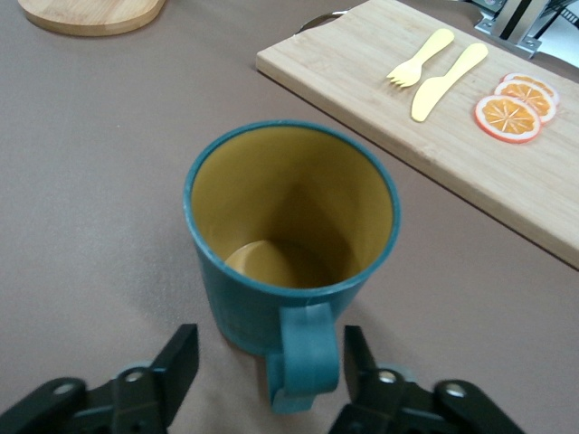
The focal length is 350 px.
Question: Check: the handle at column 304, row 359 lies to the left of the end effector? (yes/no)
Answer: No.

